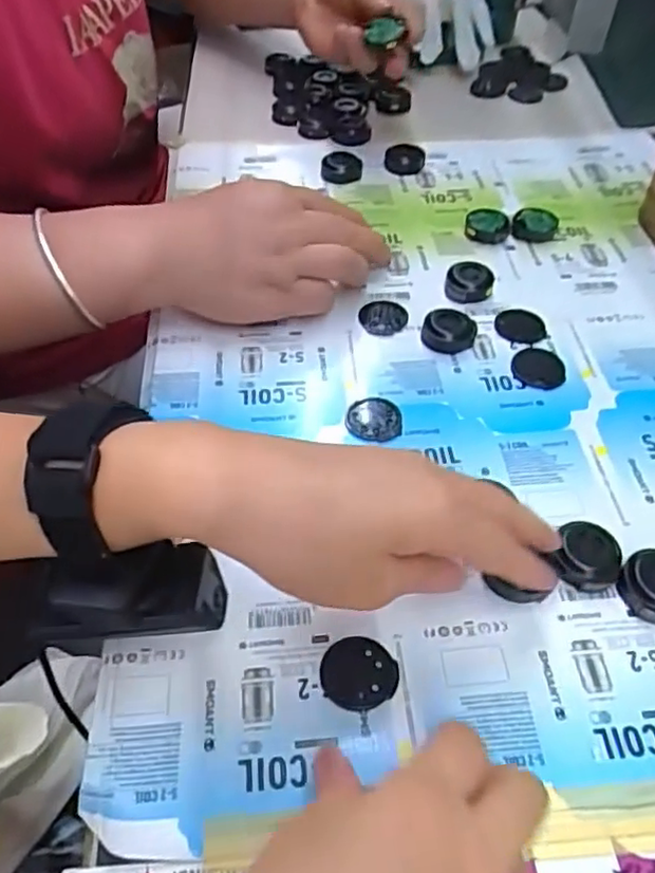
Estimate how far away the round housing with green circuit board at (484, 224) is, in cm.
46.7
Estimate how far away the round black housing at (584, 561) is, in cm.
29.8
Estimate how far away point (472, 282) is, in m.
0.417
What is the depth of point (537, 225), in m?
0.465
